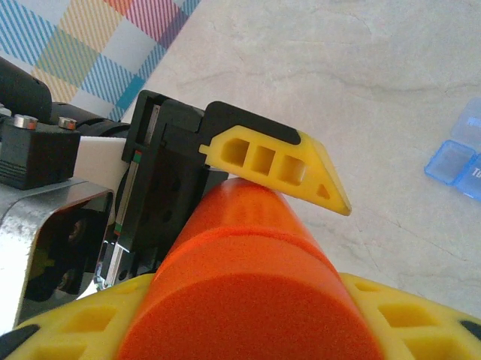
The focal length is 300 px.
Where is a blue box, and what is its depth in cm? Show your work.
Position in the image: (457, 154)
Endpoints: (436, 179), (461, 144)
Size in pixels = sqrt((461 - 436)^2 + (179 - 144)^2) = 43 px
Actual size ≈ 3.9 cm
Depth = focal length * actual size / size in pixels = 300 * 3.9 / 43 = 27.2 cm
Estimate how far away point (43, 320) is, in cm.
6.5
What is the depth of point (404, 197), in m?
0.308
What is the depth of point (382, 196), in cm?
32.0
